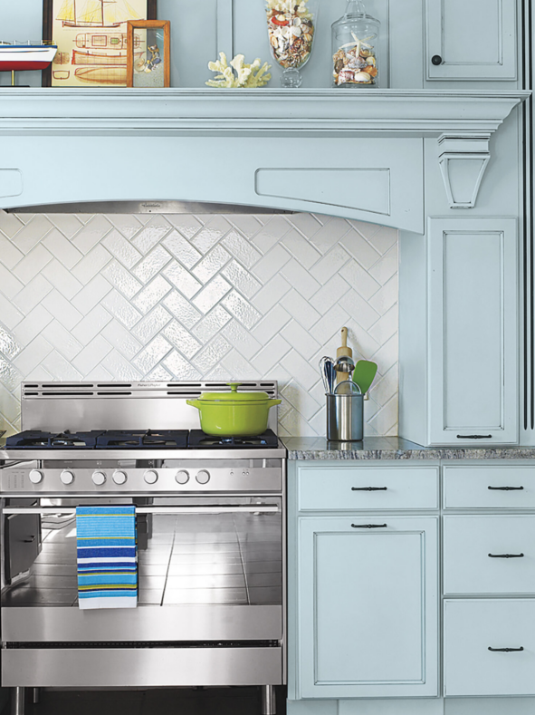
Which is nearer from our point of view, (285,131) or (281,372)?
(285,131)

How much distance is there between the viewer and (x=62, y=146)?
2754 mm

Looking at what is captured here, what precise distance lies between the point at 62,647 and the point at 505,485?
1.61 metres

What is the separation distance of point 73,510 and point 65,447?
0.22 m

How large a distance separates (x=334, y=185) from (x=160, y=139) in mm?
625

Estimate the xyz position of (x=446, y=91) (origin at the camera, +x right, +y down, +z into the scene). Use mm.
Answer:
(599, -887, 2699)

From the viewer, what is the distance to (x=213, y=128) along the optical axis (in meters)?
2.71

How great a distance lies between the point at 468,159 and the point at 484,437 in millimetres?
973

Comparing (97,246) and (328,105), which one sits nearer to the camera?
(328,105)

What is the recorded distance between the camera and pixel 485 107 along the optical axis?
2745mm

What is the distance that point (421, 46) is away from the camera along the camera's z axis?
2899mm

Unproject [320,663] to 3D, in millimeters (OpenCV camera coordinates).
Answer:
(177, 1037, 2721)

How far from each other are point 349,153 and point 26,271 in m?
1.37

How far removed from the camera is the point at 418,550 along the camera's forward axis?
9.02 feet

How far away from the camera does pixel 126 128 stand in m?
2.70

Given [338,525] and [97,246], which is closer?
[338,525]

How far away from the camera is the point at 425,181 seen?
9.31 feet

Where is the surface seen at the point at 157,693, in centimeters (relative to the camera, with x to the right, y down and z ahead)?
(-43, 131, 310)

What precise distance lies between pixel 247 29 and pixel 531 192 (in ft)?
3.86

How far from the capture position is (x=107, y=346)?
10.6ft

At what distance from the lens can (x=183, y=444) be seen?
109 inches
